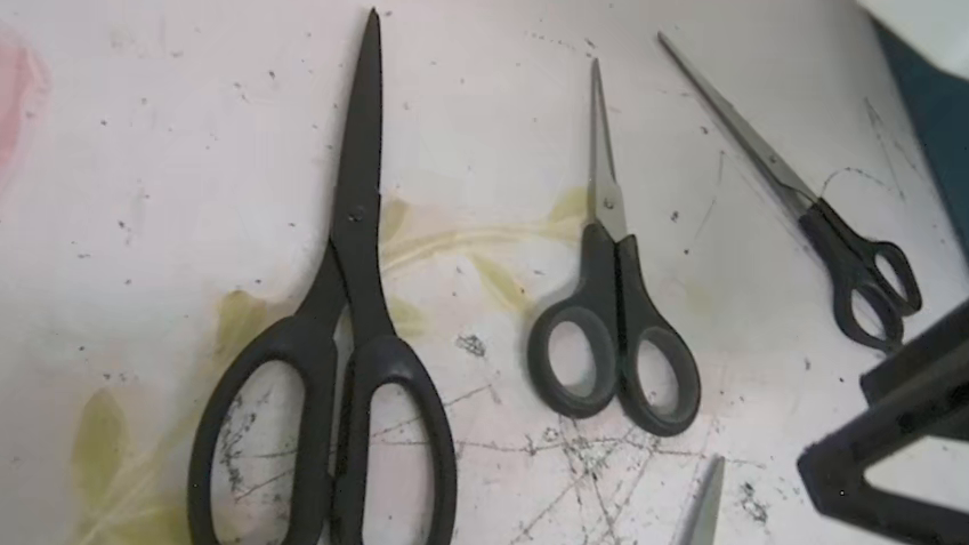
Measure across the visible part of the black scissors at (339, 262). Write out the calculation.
Physical size: about 13.9 cm
Endpoints: (317, 544), (356, 64)
Size in pixels = sqrt((356 - 317)^2 + (544 - 64)^2) = 482 px
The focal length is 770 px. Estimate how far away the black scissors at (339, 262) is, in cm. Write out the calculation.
Distance from the camera = focal length * physical size / size in pixels = 770 * 13.9 / 482 = 22.2 cm
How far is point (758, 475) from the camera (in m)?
0.264
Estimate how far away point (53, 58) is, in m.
0.217
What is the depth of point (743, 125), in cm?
32.2
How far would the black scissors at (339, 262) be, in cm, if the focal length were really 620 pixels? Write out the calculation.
Distance from the camera = focal length * physical size / size in pixels = 620 * 13.9 / 482 = 17.9 cm
